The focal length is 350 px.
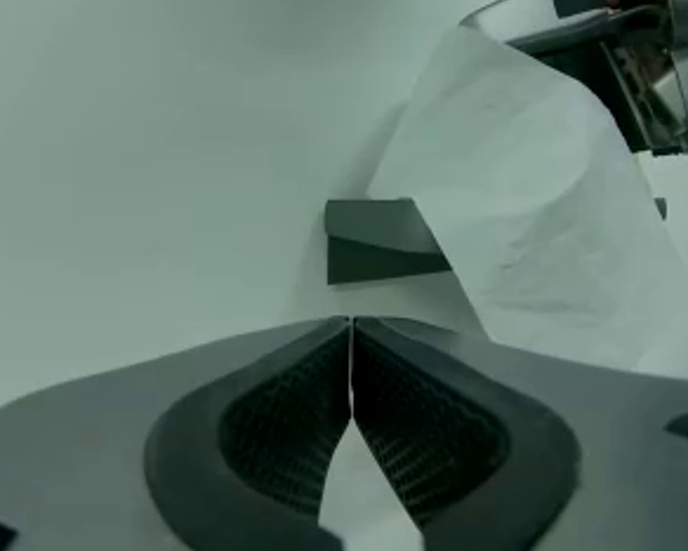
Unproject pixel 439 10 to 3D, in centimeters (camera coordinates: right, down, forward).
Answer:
(7.7, -19.9, 21.6)

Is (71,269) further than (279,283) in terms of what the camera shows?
No

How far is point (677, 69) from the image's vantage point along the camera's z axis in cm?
10.9

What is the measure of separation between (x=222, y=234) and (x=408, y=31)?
0.188m

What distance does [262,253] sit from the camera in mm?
197

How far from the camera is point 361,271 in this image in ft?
0.734

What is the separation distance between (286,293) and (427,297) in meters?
0.103

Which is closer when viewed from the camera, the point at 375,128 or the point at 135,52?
the point at 135,52

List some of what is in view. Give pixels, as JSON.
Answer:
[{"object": "holder", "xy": [380, 243]}]

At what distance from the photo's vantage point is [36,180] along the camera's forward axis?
139 millimetres

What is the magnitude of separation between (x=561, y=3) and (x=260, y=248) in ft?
0.644

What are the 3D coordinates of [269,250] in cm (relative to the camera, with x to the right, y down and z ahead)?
(-4.1, -1.3, 19.9)

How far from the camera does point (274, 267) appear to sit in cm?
20.2

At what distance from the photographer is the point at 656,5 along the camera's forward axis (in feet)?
0.315

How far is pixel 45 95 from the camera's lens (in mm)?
129

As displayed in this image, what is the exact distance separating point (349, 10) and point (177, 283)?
197 millimetres

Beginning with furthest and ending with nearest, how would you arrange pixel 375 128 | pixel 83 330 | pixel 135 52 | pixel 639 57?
pixel 375 128 > pixel 83 330 > pixel 135 52 > pixel 639 57

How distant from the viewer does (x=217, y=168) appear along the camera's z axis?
176mm
